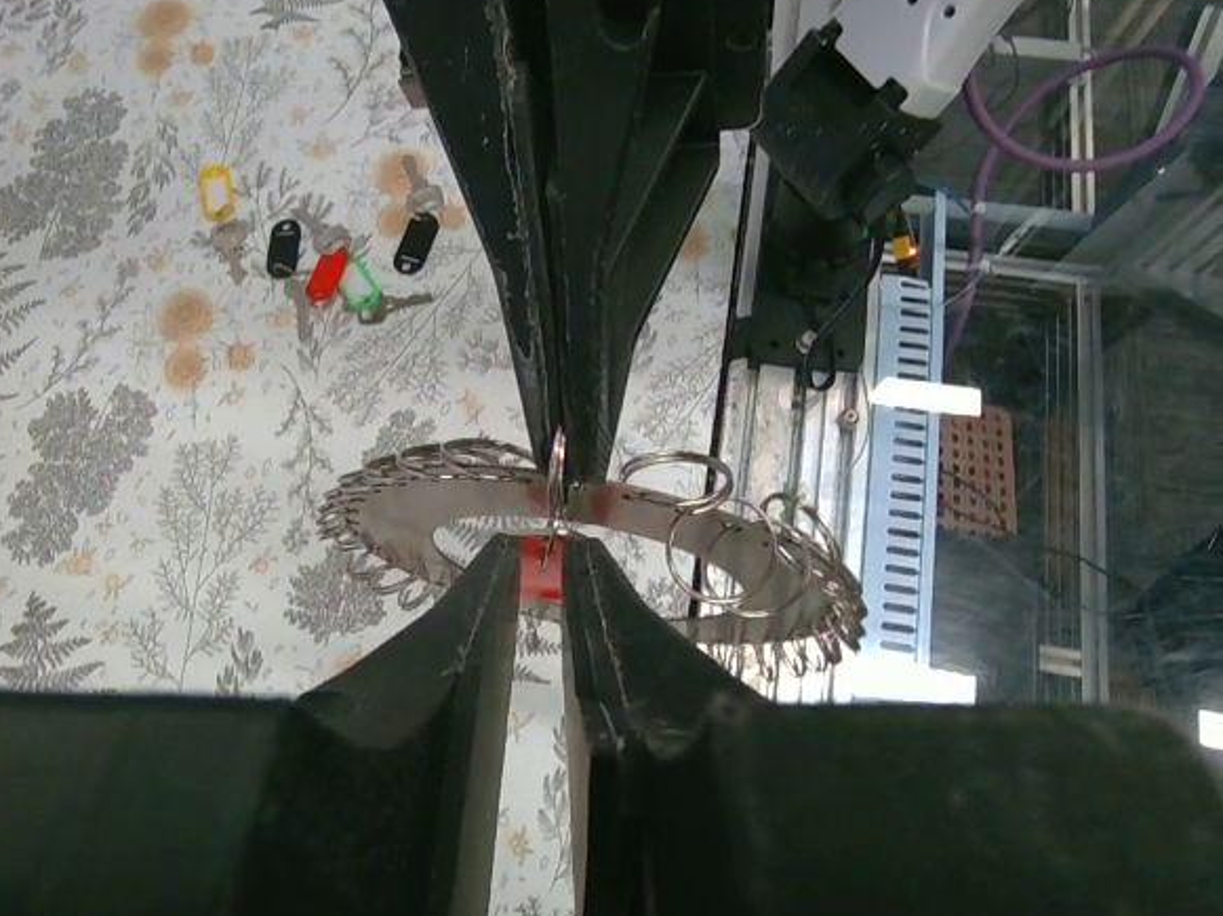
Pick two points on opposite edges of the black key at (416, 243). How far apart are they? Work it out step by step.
Real size ≈ 4.4 cm
Endpoints: (405, 272), (427, 215)
Apparent size = √((427 − 405)² + (272 − 215)²) = 61 px
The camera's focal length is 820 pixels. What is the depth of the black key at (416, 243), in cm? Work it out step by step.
Distance from the camera = focal length × real size ÷ apparent size = 820 × 4.4 ÷ 61 = 59.1 cm
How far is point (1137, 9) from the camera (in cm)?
60.5
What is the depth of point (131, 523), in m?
0.519
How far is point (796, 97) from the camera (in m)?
0.422
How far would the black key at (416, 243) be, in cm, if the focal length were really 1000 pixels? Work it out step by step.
Distance from the camera = focal length × real size ÷ apparent size = 1000 × 4.4 ÷ 61 = 72.1 cm
